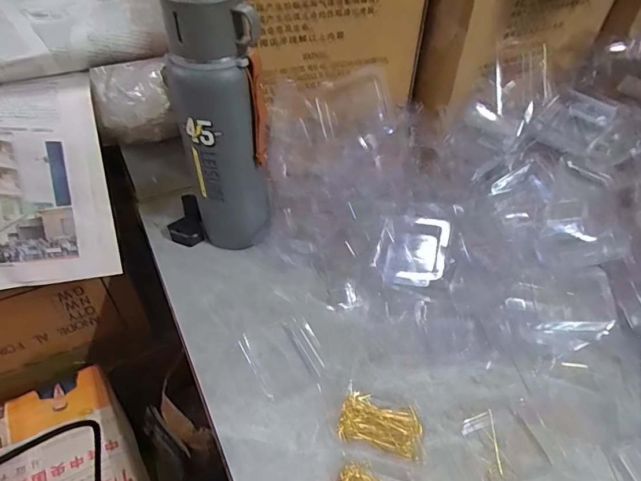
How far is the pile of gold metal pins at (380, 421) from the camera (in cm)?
38.2
